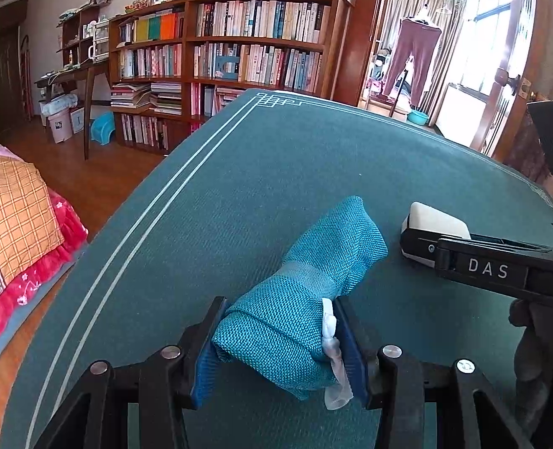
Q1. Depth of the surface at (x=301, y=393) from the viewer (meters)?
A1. 0.097m or so.

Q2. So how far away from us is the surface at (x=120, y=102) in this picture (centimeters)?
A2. Looks like 149.9cm.

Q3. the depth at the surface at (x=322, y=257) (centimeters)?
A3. Depth: 12.3cm.

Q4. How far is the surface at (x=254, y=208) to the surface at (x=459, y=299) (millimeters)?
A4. Just about 185mm.

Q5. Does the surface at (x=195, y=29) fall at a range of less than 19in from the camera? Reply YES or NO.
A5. NO

